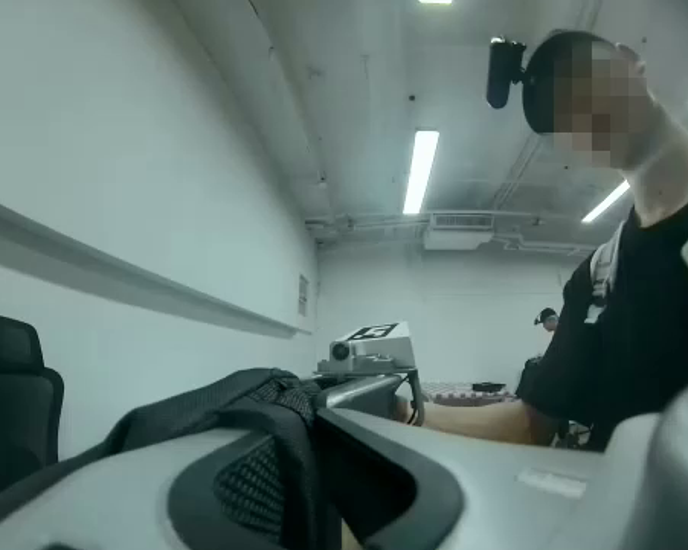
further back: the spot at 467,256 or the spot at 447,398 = spot at 467,256
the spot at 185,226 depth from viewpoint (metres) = 1.08
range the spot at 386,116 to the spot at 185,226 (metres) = 2.11
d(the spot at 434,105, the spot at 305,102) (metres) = 1.21
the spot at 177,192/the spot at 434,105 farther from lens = spot at 434,105
